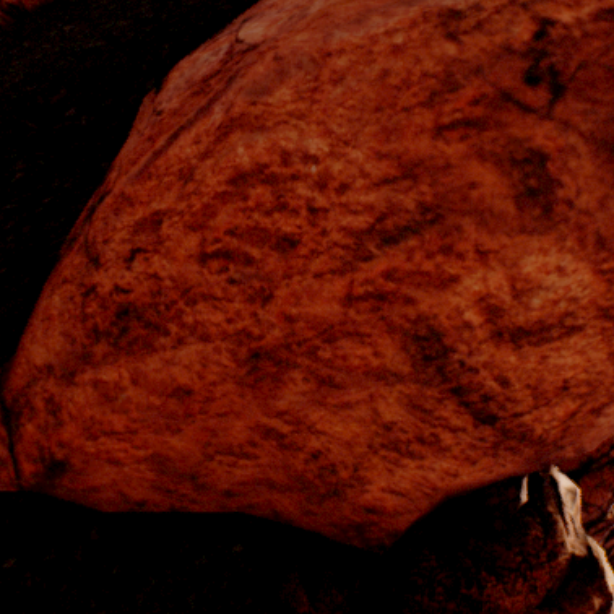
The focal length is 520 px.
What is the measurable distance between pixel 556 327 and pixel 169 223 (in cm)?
222

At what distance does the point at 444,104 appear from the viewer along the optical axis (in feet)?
8.02

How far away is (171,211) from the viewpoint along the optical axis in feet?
9.84

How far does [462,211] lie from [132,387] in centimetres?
205

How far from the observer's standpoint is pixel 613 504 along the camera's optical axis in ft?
19.5

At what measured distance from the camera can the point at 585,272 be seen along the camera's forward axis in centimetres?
257

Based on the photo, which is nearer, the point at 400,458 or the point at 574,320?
the point at 574,320

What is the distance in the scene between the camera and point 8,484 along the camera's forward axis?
343 centimetres

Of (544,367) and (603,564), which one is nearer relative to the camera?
(544,367)

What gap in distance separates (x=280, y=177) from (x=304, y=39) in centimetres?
86

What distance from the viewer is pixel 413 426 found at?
122 inches

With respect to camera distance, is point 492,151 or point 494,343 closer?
point 492,151

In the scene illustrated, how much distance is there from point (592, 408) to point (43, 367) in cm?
343

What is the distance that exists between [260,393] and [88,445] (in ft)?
3.66

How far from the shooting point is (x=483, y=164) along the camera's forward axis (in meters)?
2.38

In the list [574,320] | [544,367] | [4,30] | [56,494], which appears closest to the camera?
[574,320]

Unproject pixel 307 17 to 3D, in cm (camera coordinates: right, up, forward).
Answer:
(1, 183, 314)

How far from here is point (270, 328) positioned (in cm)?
272

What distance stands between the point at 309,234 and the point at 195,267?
690 millimetres

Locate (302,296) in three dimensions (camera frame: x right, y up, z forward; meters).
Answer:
(-0.02, 0.06, 2.65)

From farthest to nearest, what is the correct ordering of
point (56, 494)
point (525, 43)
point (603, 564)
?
point (603, 564) > point (56, 494) > point (525, 43)

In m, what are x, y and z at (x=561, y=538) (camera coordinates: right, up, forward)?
(1.80, -1.63, 3.76)

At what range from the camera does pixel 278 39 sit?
121 inches
